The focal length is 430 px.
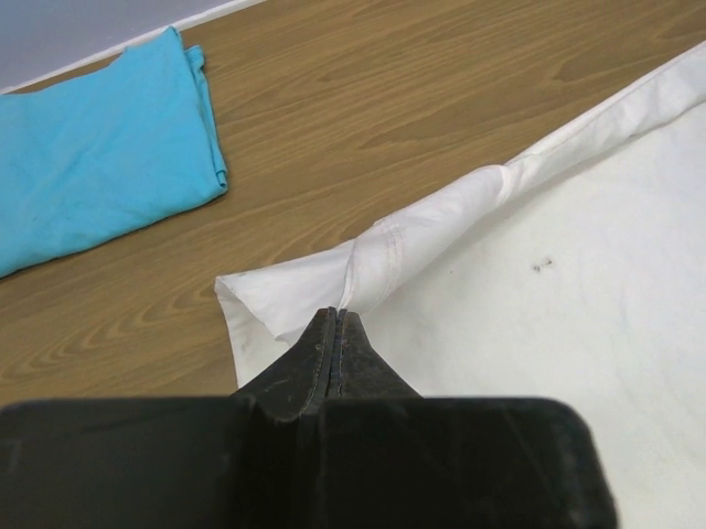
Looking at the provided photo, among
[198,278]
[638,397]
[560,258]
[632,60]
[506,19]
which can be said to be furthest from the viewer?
[506,19]

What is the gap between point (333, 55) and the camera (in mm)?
429

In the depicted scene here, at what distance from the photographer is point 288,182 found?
0.375 meters

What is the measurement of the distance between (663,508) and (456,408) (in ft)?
1.015

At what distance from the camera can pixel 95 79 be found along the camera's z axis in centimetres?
43.5

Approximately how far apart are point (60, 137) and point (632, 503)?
1.785ft

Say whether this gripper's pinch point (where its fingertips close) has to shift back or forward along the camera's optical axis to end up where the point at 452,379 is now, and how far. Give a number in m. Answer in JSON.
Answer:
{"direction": "forward", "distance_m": 0.146}

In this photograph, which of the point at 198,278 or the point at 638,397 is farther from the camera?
the point at 198,278

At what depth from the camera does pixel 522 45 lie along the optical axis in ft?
1.335

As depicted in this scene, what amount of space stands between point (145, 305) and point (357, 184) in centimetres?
20.0

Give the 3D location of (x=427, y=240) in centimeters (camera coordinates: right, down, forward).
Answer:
(4.2, -1.7, 25.2)

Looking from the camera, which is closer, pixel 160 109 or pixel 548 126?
pixel 548 126

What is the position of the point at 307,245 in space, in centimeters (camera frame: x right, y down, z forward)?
(-3.9, -2.1, 35.0)

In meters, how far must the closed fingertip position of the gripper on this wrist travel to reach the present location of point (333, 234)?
0.207

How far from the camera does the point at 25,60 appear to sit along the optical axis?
46.3 cm

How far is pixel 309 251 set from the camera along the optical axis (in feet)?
1.139

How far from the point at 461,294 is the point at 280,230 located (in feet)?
0.506

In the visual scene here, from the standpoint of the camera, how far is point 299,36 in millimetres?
444

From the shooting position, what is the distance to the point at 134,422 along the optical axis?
1.29 inches

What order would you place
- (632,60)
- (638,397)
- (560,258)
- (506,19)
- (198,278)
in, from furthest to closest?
(506,19), (632,60), (198,278), (560,258), (638,397)

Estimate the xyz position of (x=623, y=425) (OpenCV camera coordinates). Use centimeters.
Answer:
(17.1, 9.9, 27.2)

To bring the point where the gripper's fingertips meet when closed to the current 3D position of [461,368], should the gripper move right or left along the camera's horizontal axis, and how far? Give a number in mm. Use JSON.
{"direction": "right", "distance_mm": 79}

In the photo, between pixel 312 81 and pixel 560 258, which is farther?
pixel 312 81

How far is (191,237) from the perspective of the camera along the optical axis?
0.365 metres

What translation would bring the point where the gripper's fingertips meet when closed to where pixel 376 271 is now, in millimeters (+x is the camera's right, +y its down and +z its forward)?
(16, -16, 71)

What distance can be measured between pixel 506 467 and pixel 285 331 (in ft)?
0.789

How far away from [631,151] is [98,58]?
1.793ft
